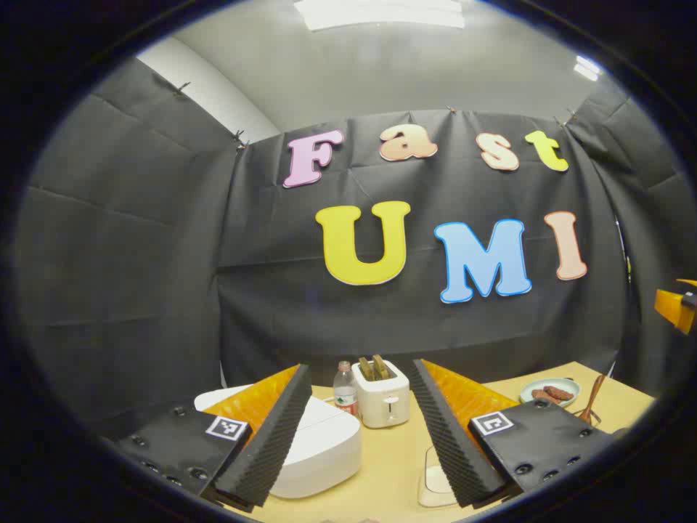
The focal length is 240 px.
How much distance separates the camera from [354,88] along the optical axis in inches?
66.82

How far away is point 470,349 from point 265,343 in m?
0.79

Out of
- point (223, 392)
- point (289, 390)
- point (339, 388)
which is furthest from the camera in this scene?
point (339, 388)

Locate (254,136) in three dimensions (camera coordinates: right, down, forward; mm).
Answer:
(-1020, -1513, 1992)

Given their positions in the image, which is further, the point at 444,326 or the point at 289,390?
the point at 444,326

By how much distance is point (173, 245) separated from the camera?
736mm

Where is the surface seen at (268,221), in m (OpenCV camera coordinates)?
(-0.348, -0.194, 0.947)

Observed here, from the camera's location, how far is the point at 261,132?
6.924 feet

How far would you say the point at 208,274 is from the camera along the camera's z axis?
925 mm

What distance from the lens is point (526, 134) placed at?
0.74 m

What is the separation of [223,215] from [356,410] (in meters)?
1.10

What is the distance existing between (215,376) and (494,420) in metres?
1.14

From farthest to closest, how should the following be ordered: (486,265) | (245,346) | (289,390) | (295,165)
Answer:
1. (295,165)
2. (245,346)
3. (486,265)
4. (289,390)

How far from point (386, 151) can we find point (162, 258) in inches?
40.90

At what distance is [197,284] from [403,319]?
2.827 feet

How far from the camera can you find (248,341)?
2.836 ft

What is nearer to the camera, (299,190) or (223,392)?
(223,392)

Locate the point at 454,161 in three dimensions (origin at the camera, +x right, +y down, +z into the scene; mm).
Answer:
(441, -480, 816)

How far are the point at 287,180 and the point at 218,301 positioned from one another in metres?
0.70

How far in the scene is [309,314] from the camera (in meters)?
0.83

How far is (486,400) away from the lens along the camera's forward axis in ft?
0.26

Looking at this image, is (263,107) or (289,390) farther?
(263,107)

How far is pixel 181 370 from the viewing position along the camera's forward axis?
647mm
